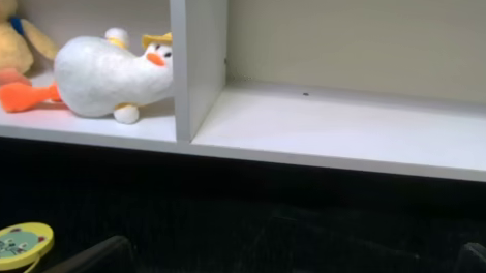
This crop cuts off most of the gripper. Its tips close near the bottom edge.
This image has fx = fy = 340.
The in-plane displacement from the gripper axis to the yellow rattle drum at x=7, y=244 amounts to 23.8 centimetres left and 12.8 centimetres down.
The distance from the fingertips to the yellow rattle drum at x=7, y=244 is 29.9 centimetres.
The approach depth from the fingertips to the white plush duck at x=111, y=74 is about 21.7 centimetres.
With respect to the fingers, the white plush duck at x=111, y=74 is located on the left.
